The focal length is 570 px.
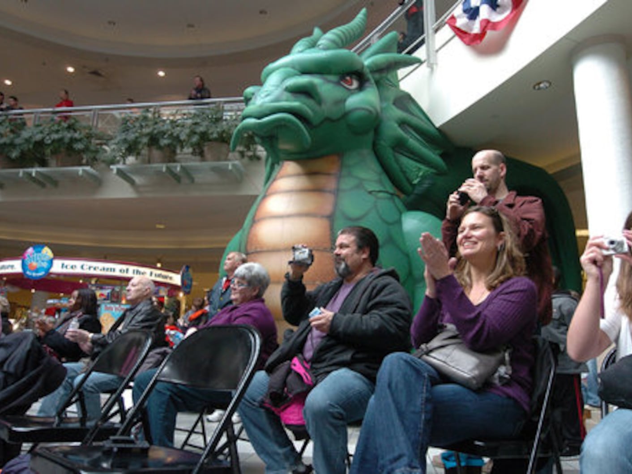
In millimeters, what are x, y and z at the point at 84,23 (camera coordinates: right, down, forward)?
(-5463, -5045, 13251)

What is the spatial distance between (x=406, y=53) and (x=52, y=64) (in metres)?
11.4

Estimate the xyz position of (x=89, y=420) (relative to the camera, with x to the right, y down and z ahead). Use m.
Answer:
(-0.99, 0.81, 2.47)

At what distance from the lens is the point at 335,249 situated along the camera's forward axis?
247 cm

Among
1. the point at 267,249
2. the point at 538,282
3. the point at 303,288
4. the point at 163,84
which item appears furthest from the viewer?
the point at 163,84

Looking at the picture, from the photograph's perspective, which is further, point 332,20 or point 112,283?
point 332,20

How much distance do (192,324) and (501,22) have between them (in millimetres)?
3741

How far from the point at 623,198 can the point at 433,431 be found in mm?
2917

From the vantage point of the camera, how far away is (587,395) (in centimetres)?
426

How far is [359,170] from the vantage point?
184 inches

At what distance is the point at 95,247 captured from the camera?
12307 millimetres

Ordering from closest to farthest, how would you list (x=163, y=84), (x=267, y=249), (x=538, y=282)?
(x=538, y=282) < (x=267, y=249) < (x=163, y=84)

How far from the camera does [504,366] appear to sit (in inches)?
65.1

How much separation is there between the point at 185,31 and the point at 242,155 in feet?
21.4

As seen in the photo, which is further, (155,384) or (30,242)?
(30,242)

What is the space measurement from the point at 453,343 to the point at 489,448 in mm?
309

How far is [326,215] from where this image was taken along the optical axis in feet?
14.3

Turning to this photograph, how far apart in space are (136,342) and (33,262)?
727cm

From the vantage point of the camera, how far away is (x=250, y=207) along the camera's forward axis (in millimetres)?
9906

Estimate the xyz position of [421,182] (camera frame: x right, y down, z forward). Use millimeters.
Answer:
(951, -491, 5096)

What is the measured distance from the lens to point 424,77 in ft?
19.2

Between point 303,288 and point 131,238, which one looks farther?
point 131,238

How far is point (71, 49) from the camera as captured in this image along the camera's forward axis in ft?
44.4
